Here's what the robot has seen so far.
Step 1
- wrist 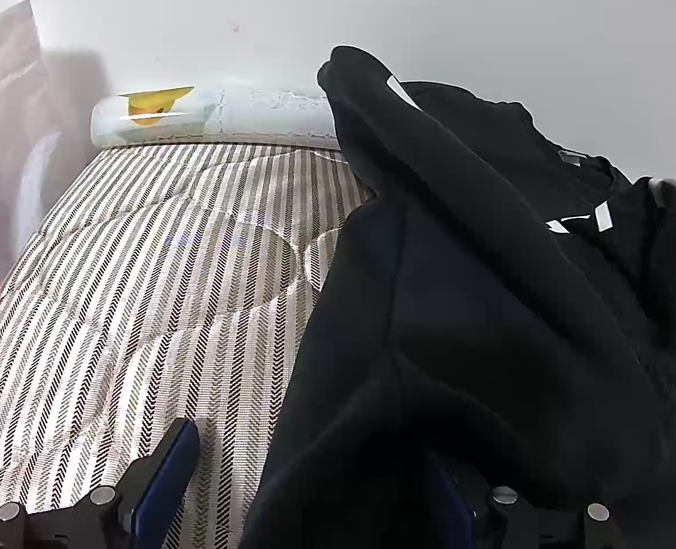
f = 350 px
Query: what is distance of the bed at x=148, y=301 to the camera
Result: 14.3 centimetres.
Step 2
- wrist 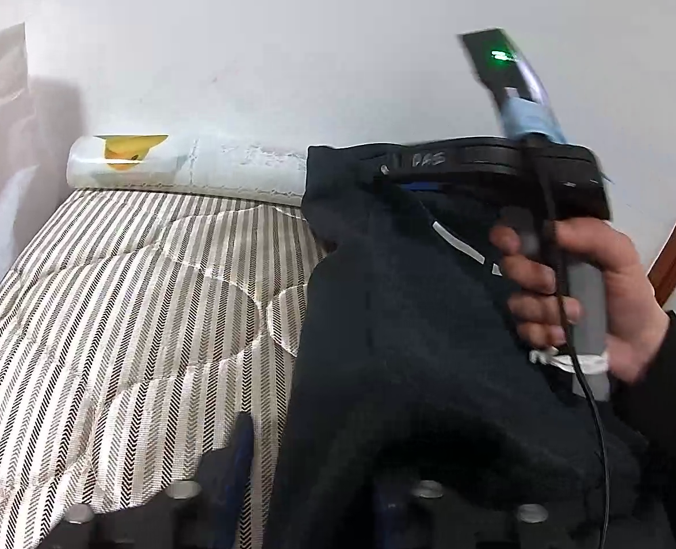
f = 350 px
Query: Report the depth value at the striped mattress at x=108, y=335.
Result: 14.7 centimetres.
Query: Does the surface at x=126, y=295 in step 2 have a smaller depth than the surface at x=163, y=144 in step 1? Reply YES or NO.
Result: YES.
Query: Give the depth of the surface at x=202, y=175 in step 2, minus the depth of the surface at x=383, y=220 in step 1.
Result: 12.0 centimetres.
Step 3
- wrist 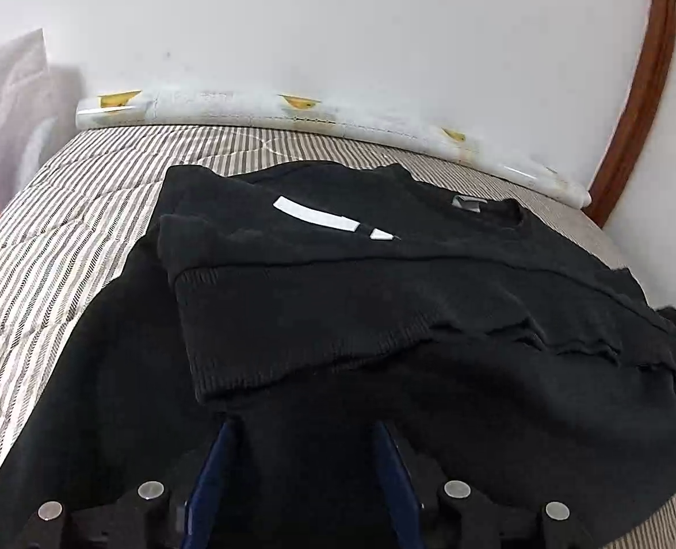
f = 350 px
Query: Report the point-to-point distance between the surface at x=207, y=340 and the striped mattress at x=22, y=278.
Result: 16.6 centimetres.
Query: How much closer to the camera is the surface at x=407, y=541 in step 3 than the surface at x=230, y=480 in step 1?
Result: 3.5 centimetres.
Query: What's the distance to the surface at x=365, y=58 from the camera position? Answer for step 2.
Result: 28.9 centimetres.
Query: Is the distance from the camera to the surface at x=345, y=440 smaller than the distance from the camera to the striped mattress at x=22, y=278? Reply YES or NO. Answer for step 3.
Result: YES.
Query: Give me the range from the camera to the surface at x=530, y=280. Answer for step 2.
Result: 17.6 centimetres.
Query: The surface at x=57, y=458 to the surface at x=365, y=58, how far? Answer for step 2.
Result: 36.7 centimetres.
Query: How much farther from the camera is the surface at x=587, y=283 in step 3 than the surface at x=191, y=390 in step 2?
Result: 8.7 centimetres.
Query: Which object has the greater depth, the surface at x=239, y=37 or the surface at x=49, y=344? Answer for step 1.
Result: The surface at x=239, y=37.
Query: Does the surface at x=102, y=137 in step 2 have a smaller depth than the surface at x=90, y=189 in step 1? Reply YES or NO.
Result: NO.
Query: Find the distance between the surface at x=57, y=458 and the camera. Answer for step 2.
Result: 9.1 centimetres.
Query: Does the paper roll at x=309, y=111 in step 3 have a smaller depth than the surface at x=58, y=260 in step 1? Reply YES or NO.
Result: NO.
